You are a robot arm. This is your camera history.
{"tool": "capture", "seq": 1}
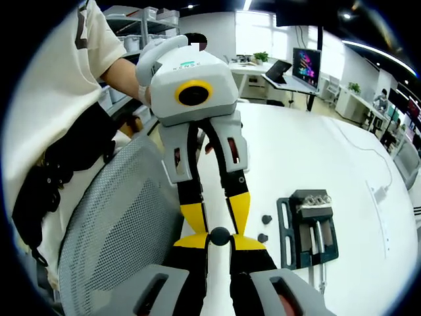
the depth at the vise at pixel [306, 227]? About 196mm from the camera.
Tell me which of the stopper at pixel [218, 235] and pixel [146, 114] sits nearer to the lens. The stopper at pixel [218, 235] sits closer.
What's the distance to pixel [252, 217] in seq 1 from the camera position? That's 245mm.
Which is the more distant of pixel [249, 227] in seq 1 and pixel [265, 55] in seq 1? Pixel [265, 55] in seq 1, by depth.
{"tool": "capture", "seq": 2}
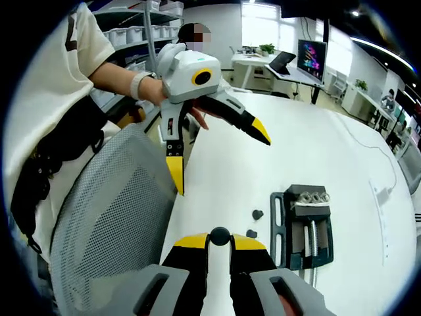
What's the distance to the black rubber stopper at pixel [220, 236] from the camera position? Roughly 113mm from the viewpoint.
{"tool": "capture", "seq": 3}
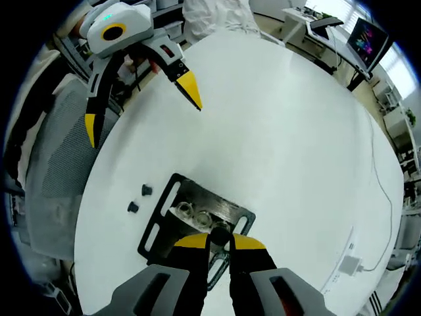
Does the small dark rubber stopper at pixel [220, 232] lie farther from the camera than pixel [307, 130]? No
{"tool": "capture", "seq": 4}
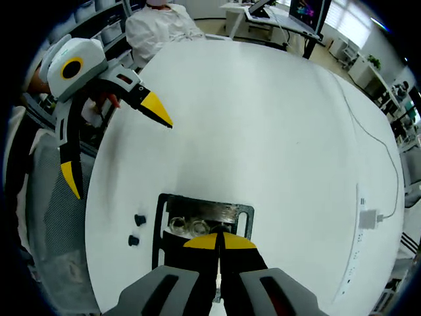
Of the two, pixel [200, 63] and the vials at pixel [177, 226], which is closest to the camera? I'd say the vials at pixel [177, 226].
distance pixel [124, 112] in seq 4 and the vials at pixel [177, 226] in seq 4 Somewhere around 267mm.
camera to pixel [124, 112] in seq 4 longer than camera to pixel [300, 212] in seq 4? Yes
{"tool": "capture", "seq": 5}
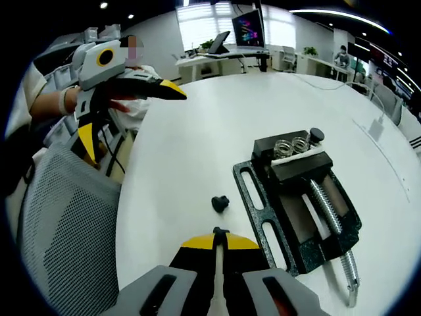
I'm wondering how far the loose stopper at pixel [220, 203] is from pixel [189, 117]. They're about 219mm apart.
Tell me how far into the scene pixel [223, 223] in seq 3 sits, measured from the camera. Looks like 143mm.
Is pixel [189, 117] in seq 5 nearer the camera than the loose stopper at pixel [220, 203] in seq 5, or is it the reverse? The loose stopper at pixel [220, 203] in seq 5.
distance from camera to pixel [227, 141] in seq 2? Roughly 354mm.
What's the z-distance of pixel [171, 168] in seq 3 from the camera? 204mm, roughly.
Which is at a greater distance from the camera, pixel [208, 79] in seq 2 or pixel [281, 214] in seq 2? Pixel [281, 214] in seq 2 is more distant.
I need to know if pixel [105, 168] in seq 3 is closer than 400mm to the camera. Yes
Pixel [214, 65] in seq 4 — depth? About 276mm.
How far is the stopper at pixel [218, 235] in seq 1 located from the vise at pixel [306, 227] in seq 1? About 184mm apart.
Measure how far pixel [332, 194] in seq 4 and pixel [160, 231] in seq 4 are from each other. About 295mm.
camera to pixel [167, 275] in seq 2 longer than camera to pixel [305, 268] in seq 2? No
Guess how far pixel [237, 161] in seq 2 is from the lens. Estimated at 310mm.
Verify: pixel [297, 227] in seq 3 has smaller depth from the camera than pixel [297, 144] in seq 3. Yes
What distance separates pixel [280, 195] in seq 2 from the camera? That's 246mm.
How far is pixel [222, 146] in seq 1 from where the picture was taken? It's roughly 129mm from the lens.
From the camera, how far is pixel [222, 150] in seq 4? 210mm.
